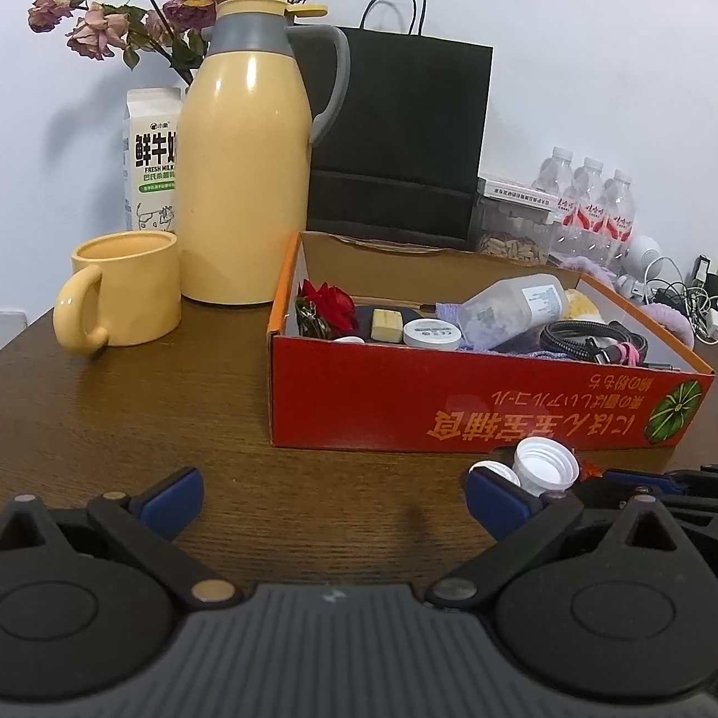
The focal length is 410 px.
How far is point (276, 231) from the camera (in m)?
0.370
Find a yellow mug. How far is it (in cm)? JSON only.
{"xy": [121, 297], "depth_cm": 28.6}
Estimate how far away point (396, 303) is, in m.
0.419
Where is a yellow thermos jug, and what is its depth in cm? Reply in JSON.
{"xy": [247, 133], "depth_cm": 31.2}
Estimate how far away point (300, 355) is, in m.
0.194
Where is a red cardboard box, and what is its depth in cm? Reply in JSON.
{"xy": [382, 397], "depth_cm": 20.8}
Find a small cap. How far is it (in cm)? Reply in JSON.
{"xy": [441, 335], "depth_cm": 27.1}
